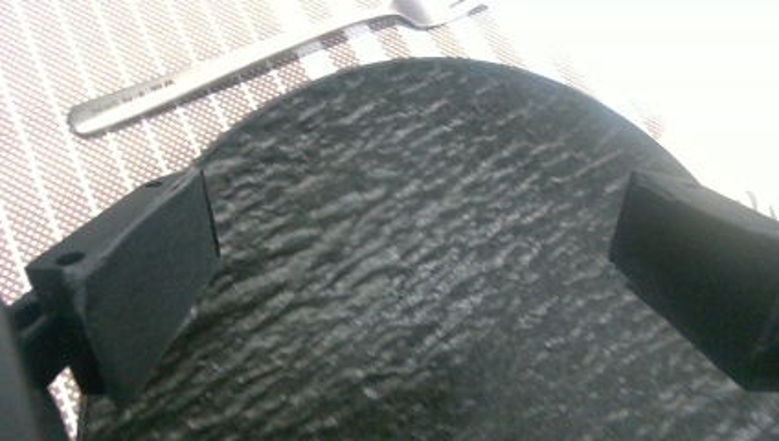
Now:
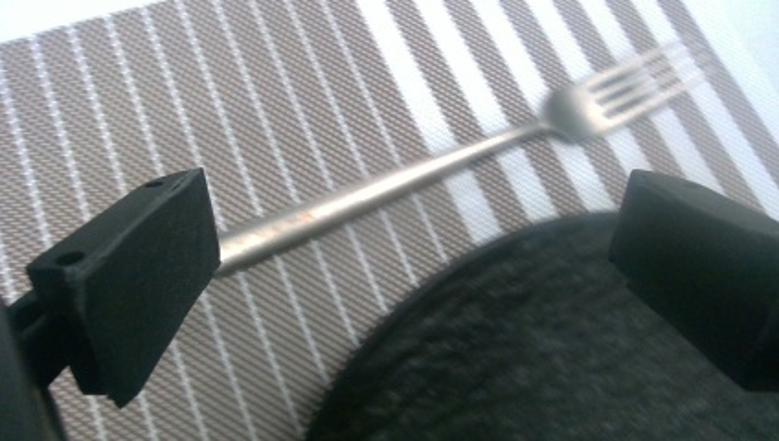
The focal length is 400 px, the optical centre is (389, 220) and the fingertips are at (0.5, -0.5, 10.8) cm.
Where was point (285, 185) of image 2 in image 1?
[151, 55]
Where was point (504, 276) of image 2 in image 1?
[332, 110]
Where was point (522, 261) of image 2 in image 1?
[348, 96]
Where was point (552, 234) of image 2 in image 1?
[373, 73]
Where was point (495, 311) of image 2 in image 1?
[325, 140]
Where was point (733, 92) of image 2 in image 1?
out of view
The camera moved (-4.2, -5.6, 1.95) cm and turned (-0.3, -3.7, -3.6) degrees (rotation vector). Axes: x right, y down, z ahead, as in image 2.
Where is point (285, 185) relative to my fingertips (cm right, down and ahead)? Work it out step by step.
In image 1: (151, 55)
Lens distortion: small
Corrected for the turn = (151, 55) rotated by (0.3, 3.7, 3.6) degrees = (195, 45)
Parallax in y = 45 - 185 = -140 px
Pixels from centre = 45 - 220 = -175 px
Depth = (focal length * move down - pixels from centre * move ahead) / parallax = (400 * (-5.6) - (-175) * 1.95) / (-140) = (-2240 - (-341.25)) / (-140) = -1898.75 / (-140) = 13.6 cm
Right of the camera = (x - centre x) * depth / focal length = (285 - 389) * 13.6 / 400 = -3.5 cm
Down from the camera = (y - centre y) * depth / focal length = (185 - 220) * 13.6 / 400 = -1.2 cm
From the fingertips = (right, down, depth) - fingertips = (-3.5, -1.2, 13.6) - (0.5, -0.5, 10.8) = (-4.0, -0.7, 2.8) cm
Would closing now pinch that exact spot? no
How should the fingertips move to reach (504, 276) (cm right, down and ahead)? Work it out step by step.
In image 1: (332, 110)
Lens distortion: small
Corrected for the turn = (332, 110) rotated by (0.3, 3.7, 3.6) degrees = (365, 106)
Parallax in y = 106 - 276 = -170 px
Pixels from centre = 106 - 220 = -114 px
Depth = (focal length * move down - pixels from centre * move ahead) / parallax = (400 * (-5.6) - (-114) * 1.95) / (-170) = (-2240 - (-222.3)) / (-170) = -2017.7 / (-170) = 11.9 cm
Right of the camera = (x - centre x) * depth / focal length = (504 - 389) * 11.9 / 400 = 3.4 cm
Down from the camera = (y - centre y) * depth / focal length = (276 - 220) * 11.9 / 400 = 1.7 cm
From the fingertips = (right, down, depth) - fingertips = (3.4, 1.7, 11.9) - (0.5, -0.5, 10.8) = (2.9, 2.2, 1.1) cm
Would closing now pinch that exact spot? no
